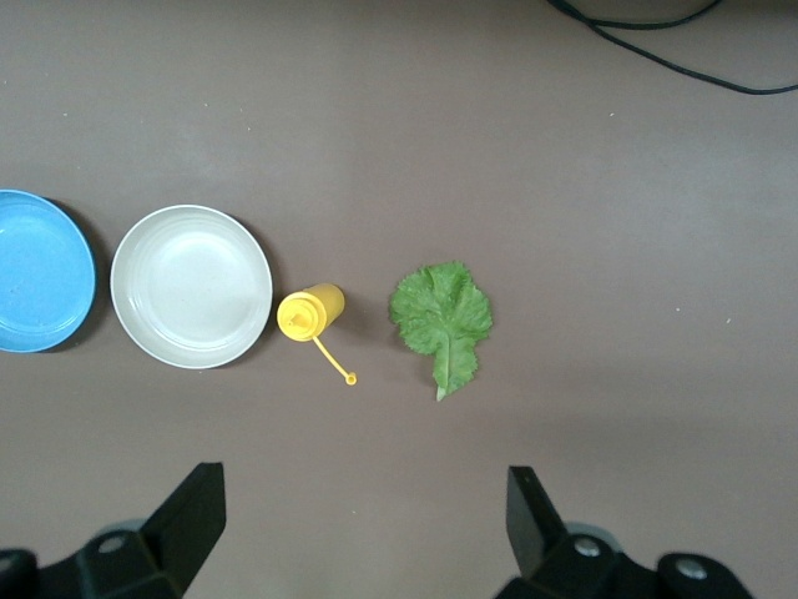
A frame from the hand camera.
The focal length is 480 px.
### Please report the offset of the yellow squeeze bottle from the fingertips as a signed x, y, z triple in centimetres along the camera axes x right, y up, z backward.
-7.6, 5.1, -28.5

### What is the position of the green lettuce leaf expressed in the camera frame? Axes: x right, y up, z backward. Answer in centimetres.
4.8, -1.9, -58.5

